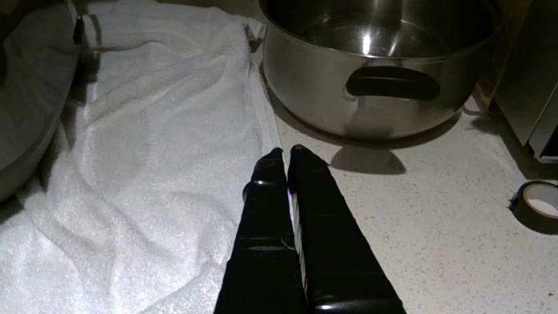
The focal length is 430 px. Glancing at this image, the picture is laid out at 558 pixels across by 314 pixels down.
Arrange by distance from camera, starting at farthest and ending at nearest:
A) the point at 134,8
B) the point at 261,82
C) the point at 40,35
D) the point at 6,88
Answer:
the point at 134,8 > the point at 261,82 > the point at 40,35 > the point at 6,88

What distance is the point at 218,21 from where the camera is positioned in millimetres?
611

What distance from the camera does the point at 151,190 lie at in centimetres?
39.8

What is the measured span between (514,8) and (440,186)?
0.193 meters

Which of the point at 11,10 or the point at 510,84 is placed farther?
the point at 510,84

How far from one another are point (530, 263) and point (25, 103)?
0.429 metres

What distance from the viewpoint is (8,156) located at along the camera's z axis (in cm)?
33.1

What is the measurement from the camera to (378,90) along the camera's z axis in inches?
13.23

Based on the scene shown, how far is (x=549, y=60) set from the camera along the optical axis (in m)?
0.386

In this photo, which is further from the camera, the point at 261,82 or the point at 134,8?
the point at 134,8

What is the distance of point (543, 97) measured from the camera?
391 millimetres

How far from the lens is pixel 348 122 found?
431 millimetres

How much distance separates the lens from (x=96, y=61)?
0.552m

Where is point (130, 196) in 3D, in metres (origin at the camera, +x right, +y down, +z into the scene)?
(-0.137, 0.037, 0.393)

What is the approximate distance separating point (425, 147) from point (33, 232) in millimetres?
380

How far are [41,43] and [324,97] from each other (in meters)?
0.260

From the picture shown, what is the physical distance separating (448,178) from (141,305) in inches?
11.78

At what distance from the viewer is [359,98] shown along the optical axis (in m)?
0.405

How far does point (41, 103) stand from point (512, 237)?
1.375 feet

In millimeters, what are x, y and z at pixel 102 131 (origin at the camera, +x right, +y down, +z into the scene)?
(-190, -27, 459)

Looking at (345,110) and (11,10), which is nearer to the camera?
(11,10)

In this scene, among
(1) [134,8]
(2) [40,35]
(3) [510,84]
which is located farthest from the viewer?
(1) [134,8]

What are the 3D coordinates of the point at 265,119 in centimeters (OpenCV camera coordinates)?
(-1.6, -4.1, 48.2)
